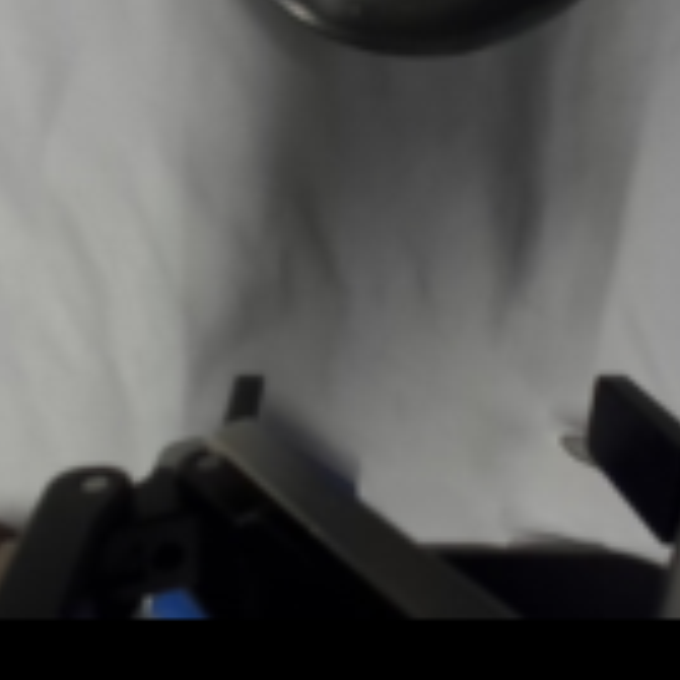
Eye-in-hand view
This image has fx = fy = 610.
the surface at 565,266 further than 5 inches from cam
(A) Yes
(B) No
(A) Yes
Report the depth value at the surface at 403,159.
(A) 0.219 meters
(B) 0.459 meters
(A) 0.219 meters
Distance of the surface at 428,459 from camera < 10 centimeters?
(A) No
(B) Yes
(A) No
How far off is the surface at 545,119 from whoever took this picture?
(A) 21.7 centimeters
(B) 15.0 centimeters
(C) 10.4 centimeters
(A) 21.7 centimeters
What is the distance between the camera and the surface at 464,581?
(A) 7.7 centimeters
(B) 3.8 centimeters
(A) 7.7 centimeters
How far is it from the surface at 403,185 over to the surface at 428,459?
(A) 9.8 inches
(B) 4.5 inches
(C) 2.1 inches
(B) 4.5 inches
